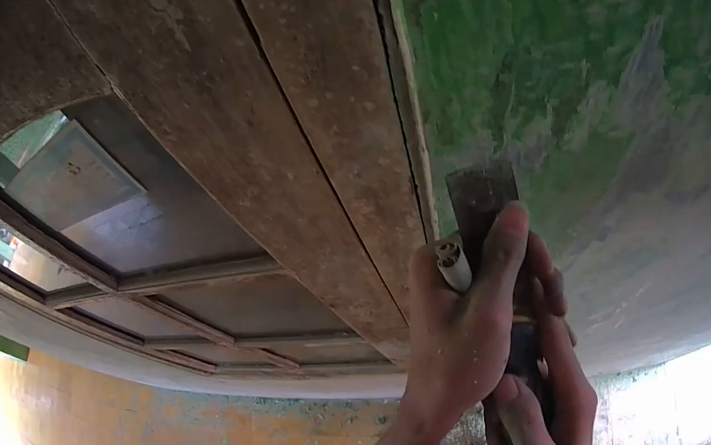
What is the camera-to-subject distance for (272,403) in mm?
1681

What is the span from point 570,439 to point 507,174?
0.507 ft

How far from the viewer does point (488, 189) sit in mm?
176

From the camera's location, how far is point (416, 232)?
240 millimetres

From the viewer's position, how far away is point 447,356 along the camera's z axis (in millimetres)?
156

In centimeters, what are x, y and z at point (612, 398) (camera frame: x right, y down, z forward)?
(127.0, 84.2, 121.6)

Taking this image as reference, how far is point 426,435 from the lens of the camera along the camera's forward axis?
16.6 cm

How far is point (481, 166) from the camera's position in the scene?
0.176 meters

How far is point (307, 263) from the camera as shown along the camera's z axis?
30.0 cm

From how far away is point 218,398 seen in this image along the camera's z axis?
1.801m

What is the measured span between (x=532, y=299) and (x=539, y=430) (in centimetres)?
7.5

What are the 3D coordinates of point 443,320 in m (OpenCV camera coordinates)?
(0.042, 0.047, 0.160)

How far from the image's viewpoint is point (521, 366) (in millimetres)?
165

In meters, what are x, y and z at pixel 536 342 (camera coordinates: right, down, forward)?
(0.100, 0.065, 0.165)
